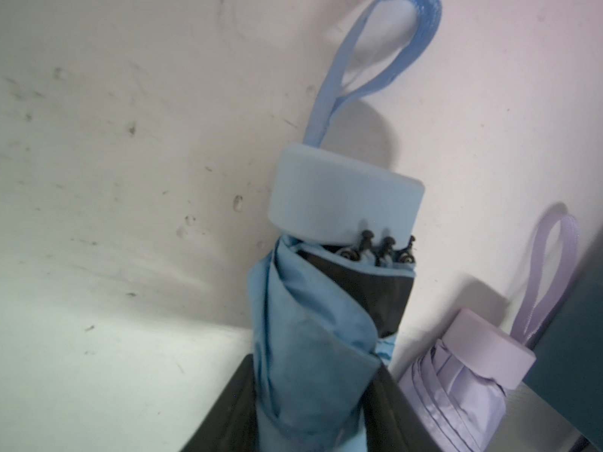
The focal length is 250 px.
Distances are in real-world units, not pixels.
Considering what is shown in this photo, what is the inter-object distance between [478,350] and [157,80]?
6.76 inches

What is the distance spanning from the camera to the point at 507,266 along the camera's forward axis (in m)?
0.14

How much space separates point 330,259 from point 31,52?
94 millimetres

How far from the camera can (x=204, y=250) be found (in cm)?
9.7

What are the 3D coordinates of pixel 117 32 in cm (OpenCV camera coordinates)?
(-5.1, -5.0, 7.3)

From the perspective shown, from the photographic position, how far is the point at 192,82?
0.08m

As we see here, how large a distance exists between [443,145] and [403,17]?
49mm

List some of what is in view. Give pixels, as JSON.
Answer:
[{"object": "blue umbrella", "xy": [311, 333]}]

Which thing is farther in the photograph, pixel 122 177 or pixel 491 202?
pixel 491 202

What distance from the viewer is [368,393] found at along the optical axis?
7.9 centimetres

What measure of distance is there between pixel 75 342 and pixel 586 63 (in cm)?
24.6

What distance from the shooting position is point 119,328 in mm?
99

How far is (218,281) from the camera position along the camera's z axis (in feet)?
0.34

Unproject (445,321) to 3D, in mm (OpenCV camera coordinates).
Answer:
(84, 52, 144)

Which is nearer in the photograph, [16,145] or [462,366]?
[16,145]

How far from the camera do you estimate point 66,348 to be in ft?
0.32

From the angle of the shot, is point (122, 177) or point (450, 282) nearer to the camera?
point (122, 177)

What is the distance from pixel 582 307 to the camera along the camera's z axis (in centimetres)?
15.6
